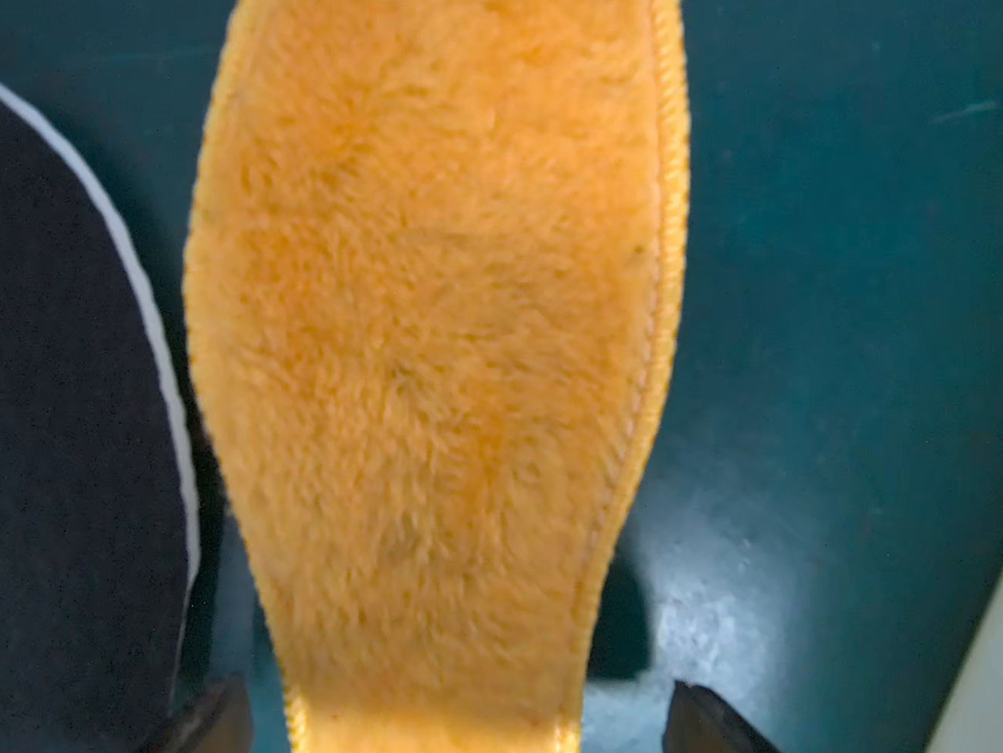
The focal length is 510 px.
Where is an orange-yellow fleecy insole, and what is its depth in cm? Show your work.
Pixel: (434, 286)
Opposite edges: (211, 437), (652, 437)
Apparent span = 652 - 211 = 441 px
Physical span: about 7.1 cm
Distance from the camera = focal length * physical span / apparent span = 510 * 7.1 / 441 = 8.2 cm
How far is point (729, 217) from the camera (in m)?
0.085
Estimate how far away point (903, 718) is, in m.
0.104
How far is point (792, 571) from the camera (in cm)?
9.8
